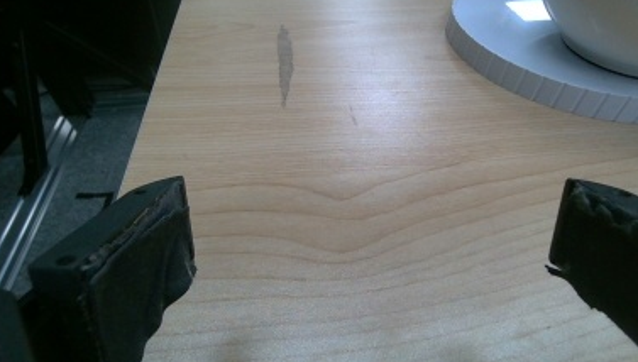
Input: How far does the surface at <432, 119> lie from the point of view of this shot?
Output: It's about 7.4 in away.
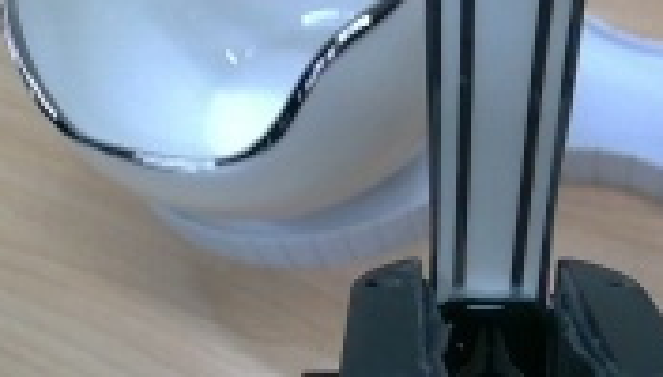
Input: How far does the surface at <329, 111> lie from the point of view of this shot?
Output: It's about 7.6 in away.
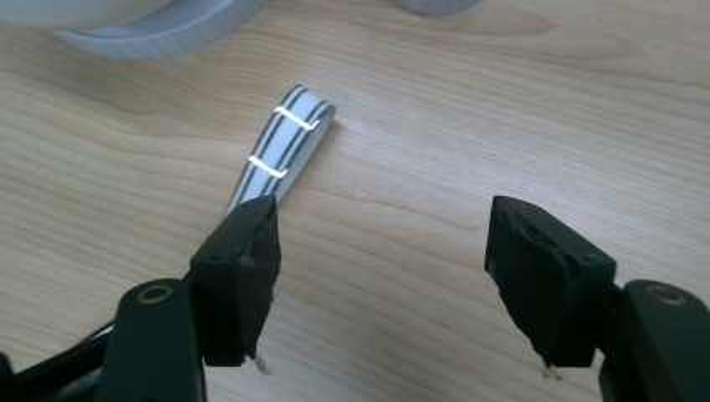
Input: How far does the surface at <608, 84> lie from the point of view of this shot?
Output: It's about 6.1 in away.
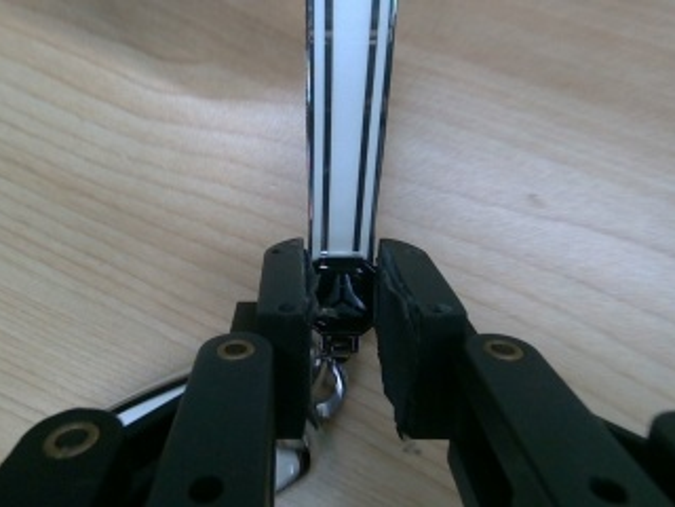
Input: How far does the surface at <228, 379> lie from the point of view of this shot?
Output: It's about 2.5 in away.
